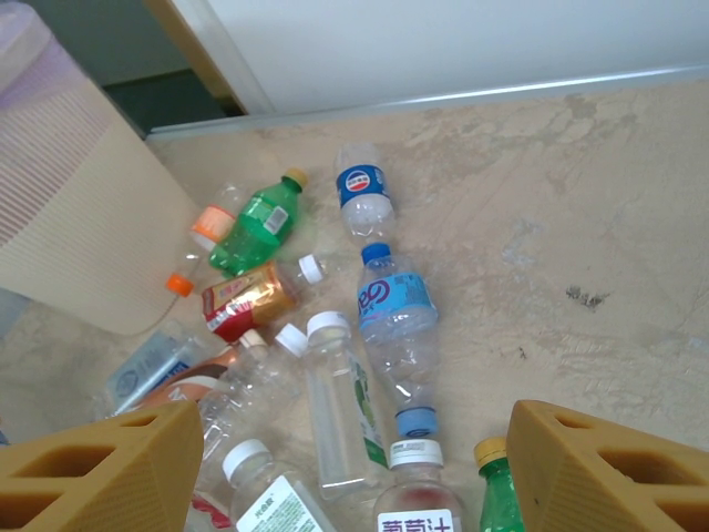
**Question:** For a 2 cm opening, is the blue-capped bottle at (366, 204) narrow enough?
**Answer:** Nope

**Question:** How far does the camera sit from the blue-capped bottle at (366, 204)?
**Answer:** Approx. 464 mm

